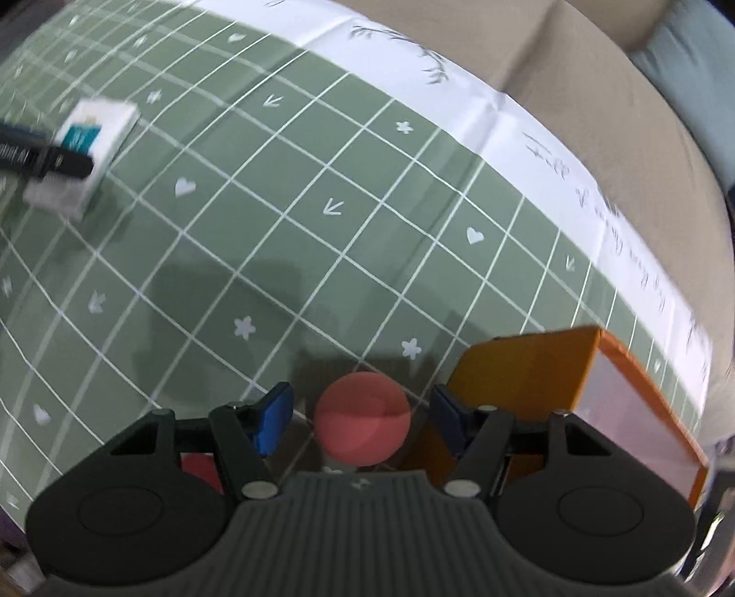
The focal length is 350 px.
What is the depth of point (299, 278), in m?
0.208
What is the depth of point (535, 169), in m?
0.272
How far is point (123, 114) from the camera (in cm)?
17.8
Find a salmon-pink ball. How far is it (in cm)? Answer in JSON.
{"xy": [362, 427], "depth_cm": 15.8}
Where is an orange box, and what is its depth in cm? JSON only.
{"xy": [528, 372], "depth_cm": 14.4}
